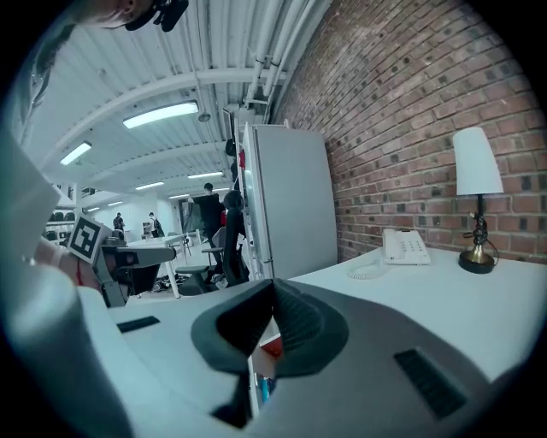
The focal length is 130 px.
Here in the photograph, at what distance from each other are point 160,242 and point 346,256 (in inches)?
77.45

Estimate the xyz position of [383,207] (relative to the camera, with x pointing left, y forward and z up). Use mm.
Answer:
(-572, 550, 52)

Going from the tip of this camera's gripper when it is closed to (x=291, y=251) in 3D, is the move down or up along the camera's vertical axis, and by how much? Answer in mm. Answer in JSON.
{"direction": "down", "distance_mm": 149}

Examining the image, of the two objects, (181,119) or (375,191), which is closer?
(375,191)

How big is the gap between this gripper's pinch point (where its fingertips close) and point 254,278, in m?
1.259

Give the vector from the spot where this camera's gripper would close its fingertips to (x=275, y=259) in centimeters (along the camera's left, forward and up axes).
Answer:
(-2.3, 62.5, -19.3)

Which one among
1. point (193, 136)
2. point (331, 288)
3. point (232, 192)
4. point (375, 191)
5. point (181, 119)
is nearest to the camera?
point (331, 288)

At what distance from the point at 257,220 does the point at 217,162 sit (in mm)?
3818

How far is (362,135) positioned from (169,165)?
15.099 feet

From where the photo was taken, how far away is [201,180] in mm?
3773

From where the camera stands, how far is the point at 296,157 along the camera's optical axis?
757 millimetres

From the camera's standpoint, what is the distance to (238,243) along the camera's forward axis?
3.649ft

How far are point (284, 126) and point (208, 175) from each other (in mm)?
3332

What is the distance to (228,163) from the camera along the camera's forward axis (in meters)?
3.724

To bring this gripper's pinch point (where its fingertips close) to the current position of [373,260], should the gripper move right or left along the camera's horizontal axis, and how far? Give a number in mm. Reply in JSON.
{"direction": "right", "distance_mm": 379}

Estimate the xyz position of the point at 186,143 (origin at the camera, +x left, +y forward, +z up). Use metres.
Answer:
(2.104, 2.558, 1.813)

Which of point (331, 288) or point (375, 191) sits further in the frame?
point (375, 191)

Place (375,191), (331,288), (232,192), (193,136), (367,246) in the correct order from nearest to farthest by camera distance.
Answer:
(331,288)
(375,191)
(367,246)
(232,192)
(193,136)

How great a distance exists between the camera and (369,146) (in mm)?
555

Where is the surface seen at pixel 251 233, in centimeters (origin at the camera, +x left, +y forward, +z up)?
(20.3, 121.8, -15.8)

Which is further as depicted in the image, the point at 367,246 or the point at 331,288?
the point at 367,246

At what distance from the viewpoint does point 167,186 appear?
11.689ft

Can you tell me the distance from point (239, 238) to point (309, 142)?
1001 mm

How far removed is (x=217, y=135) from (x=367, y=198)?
3.238m

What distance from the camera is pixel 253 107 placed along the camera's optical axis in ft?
5.216

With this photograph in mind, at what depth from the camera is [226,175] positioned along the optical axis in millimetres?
3863

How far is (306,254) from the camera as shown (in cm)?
78.5
